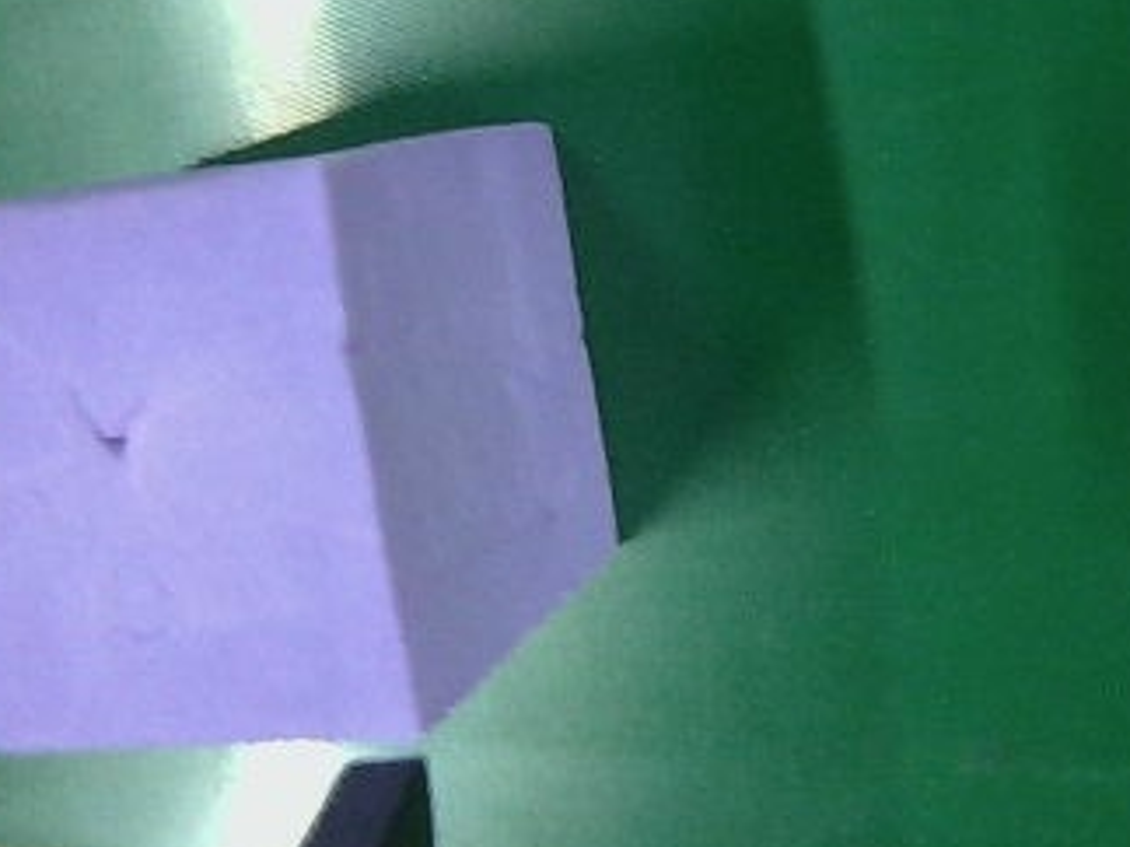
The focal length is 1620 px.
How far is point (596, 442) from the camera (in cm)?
21.7
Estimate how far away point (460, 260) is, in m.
0.19
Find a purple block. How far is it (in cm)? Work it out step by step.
Pixel: (236, 449)
Edges: (201, 174), (289, 741)
Span in pixels = √((289 − 201)² + (741 − 174)²) = 574 px
Real span ≈ 5.8 cm
Distance = focal length × real span ÷ span in pixels = 1620 × 5.8 ÷ 574 = 16.4 cm
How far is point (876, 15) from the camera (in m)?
0.20
